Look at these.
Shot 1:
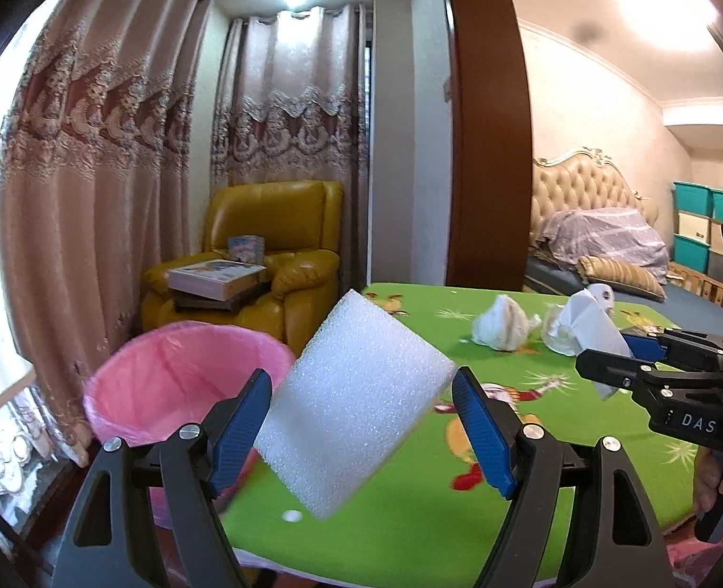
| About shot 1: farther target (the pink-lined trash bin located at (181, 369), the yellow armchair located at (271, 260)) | the yellow armchair |
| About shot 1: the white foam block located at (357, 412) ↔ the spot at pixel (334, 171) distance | 185.2 cm |
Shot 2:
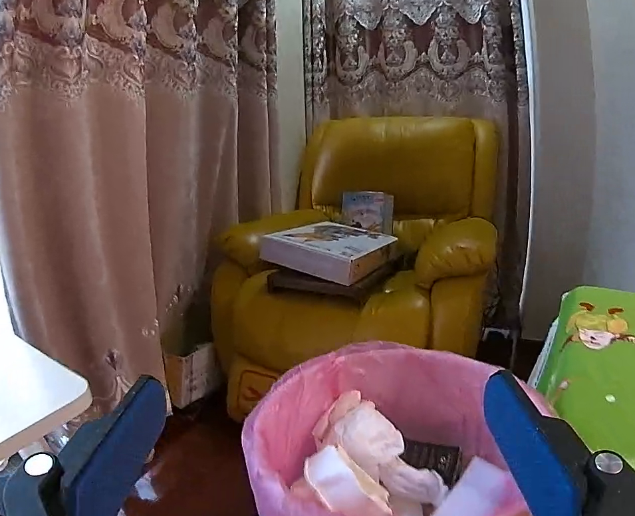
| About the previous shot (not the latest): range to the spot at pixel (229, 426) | 7.2 cm |
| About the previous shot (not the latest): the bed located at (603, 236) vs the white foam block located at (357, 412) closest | the white foam block |
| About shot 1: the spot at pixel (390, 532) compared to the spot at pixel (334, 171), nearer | the spot at pixel (390, 532) |
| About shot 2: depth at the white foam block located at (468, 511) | 25.7 cm |
